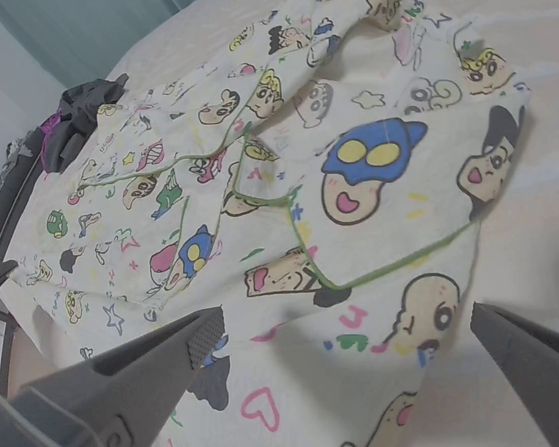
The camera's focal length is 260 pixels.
**Question:** Is pixel (124, 208) in front of pixel (271, 96), as seen from the camera?
A) No
B) Yes
**Answer:** A)

**Question:** How far does pixel (105, 89) lie from the point of view of this shot?
A) 14.5 cm
B) 58.2 cm
C) 29.1 cm
D) 116.6 cm
**Answer:** B)

**Question:** I'd like the distance from the camera to pixel (537, 18).
A) 10.5 cm
B) 5.2 cm
**Answer:** A)

**Question:** Estimate the distance from the camera to pixel (506, 306).
A) 8.0 cm
B) 4.8 cm
C) 2.8 cm
**Answer:** A)

**Question:** Report the depth value at pixel (455, 357).
A) 31.4 cm
B) 60.1 cm
C) 16.4 cm
D) 8.5 cm
**Answer:** D)

**Question:** How far is pixel (506, 306) away from pixel (455, 357)?
A) 1.4 cm
B) 2.9 cm
**Answer:** B)

